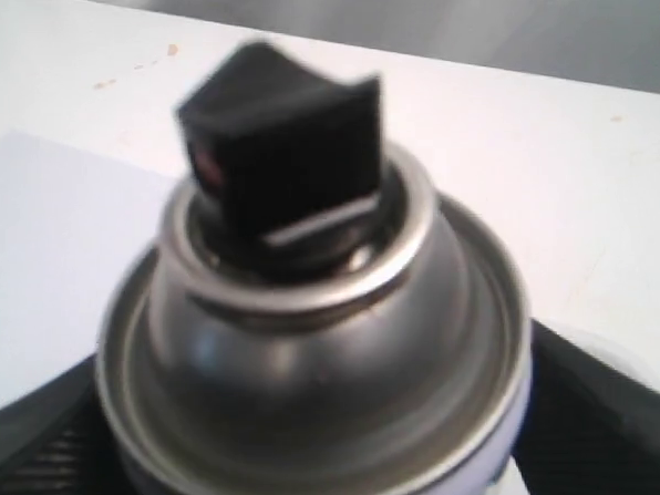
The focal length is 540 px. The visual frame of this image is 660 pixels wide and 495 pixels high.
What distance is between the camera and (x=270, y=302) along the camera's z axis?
7.0 cm

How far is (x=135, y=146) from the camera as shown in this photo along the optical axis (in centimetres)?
34.4

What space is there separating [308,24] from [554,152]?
39.2cm

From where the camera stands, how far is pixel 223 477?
0.250 feet

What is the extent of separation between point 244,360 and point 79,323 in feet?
0.662

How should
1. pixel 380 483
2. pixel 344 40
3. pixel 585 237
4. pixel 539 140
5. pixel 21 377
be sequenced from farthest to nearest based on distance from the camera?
1. pixel 344 40
2. pixel 539 140
3. pixel 585 237
4. pixel 21 377
5. pixel 380 483

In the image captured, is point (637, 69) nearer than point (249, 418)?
No

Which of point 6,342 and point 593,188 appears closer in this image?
point 6,342

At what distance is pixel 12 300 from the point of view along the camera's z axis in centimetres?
26.0

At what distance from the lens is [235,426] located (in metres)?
0.076

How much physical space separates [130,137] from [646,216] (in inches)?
11.83

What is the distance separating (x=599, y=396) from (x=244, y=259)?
5.5 cm

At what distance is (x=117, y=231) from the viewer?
0.288 m

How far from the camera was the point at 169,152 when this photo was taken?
337 mm

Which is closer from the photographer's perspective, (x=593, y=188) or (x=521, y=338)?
(x=521, y=338)

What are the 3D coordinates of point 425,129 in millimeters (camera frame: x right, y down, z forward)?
(60, -74, 340)

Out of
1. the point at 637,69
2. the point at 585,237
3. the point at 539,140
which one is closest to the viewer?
the point at 585,237

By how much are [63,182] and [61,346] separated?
4.80 inches

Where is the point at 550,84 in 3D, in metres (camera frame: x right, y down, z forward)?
(0.149, -0.110, 0.370)

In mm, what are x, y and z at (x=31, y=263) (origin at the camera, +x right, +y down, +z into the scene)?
(-150, 8, 276)

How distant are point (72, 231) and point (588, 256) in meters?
0.260

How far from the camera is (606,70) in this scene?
496 millimetres

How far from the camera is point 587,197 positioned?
0.942 ft
